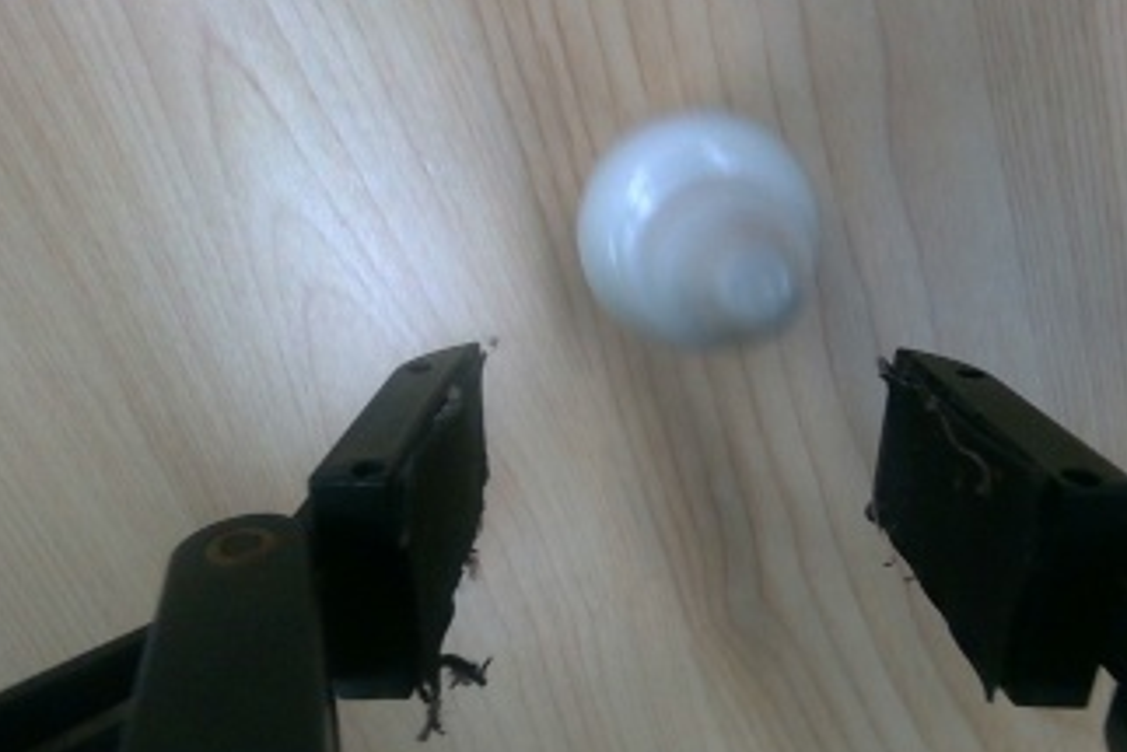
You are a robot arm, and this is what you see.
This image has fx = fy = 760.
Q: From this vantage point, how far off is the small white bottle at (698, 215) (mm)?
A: 137 mm
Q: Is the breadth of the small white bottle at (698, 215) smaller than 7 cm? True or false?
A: True
